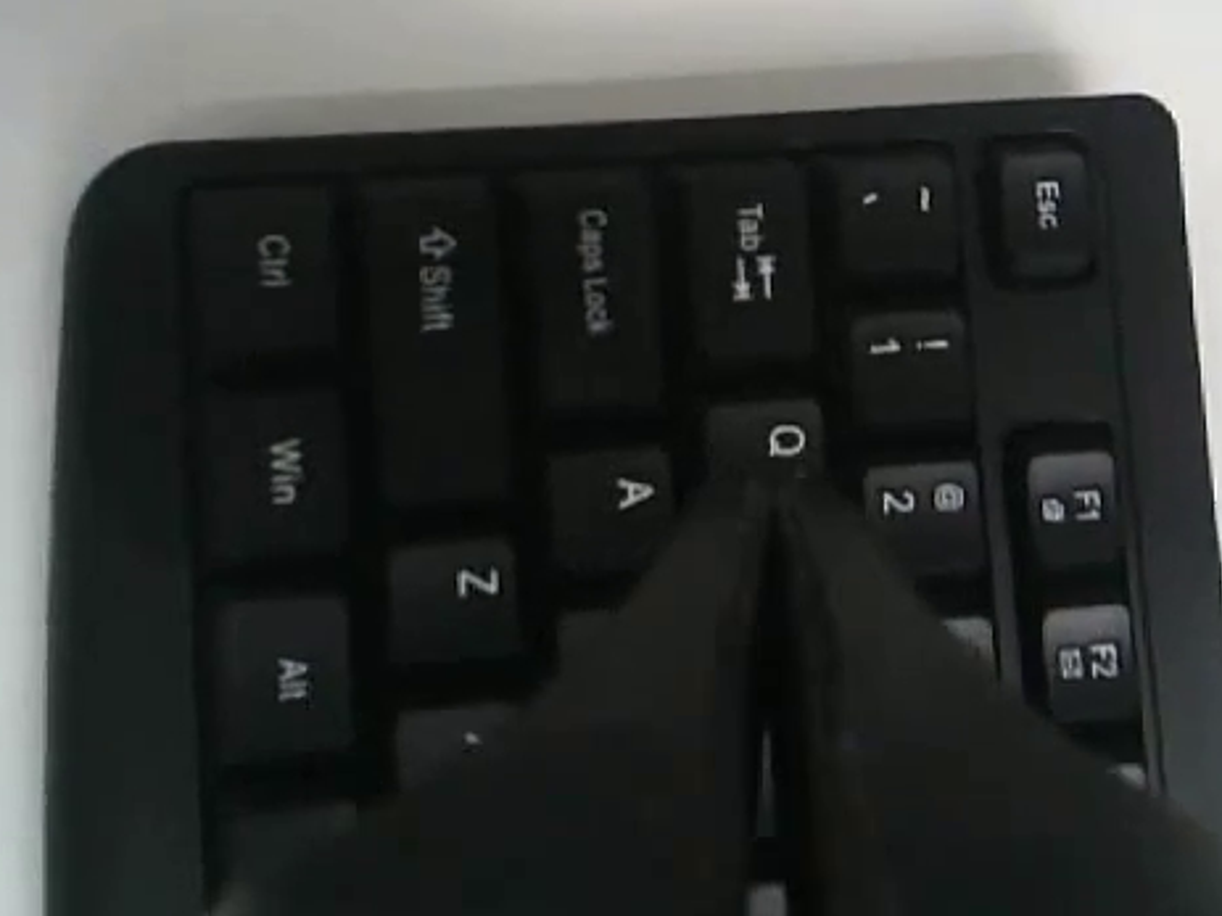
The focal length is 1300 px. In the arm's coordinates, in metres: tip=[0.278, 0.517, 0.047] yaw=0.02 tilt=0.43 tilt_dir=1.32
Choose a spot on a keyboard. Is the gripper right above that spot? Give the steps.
Keyboard: pixel (402, 394)
Going straight down, the gripper lands at: (710, 550)
Gap right in the image ≈ -0.039 m
Gap up in the image ≈ 0.021 m
Image right, in the arm's axes = (cos(yaw), sin(yaw)) = (cos(0.02), sin(0.02)) = (1.000, 0.020)
Image up, in the arm's axes = (-sin(yaw), cos(yaw)) = (-0.020, 1.000)
Move = gap right × image right + gap up × image up = -0.039 × (1.000, 0.020) + 0.021 × (-0.020, 1.000) = (-0.039, 0.020) m
Goal = tip + move = (0.278, 0.517) + (-0.039, 0.020) = (0.239, 0.537) m
Distance to move = √((-0.039)² + 0.020²) = 0.044 m
Lined up (within 0.02 m)? 0.044 ≥ 0.02, so no
